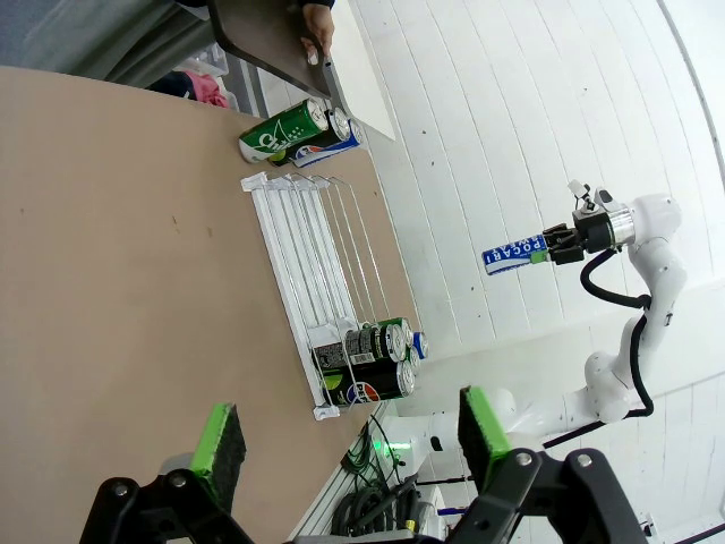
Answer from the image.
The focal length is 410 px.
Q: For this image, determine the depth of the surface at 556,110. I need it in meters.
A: Roughly 1.4 m
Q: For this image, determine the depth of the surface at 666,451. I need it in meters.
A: Roughly 1.5 m
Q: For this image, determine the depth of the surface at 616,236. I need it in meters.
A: Roughly 0.7 m
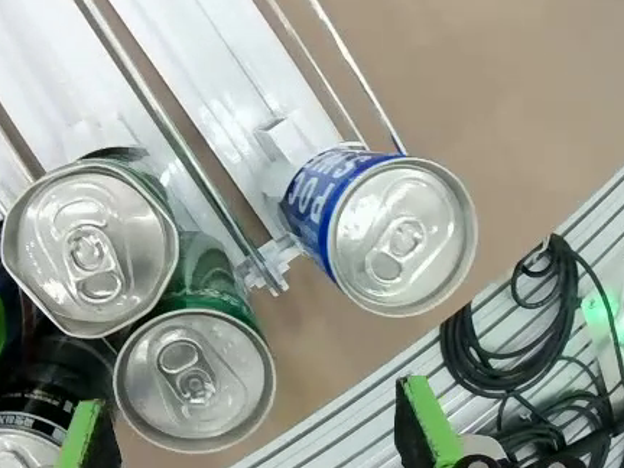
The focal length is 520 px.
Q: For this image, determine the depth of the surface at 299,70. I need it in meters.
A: Roughly 0.3 m
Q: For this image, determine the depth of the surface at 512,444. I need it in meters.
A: Roughly 0.5 m
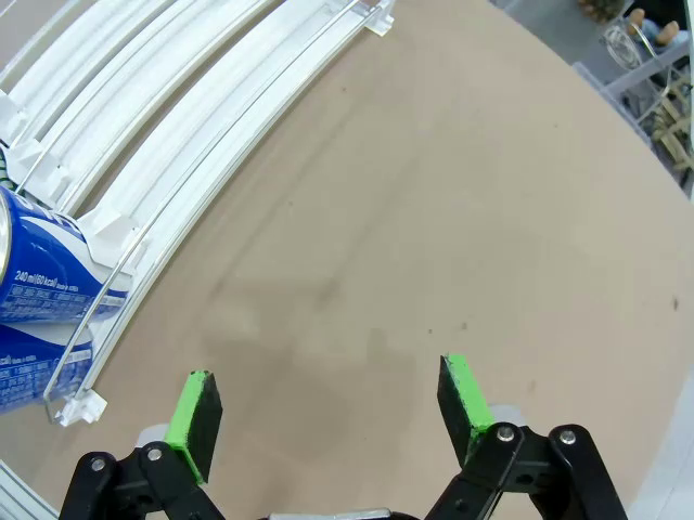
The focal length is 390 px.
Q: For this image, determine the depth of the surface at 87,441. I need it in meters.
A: Roughly 0.2 m
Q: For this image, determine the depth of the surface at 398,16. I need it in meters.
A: Roughly 0.3 m
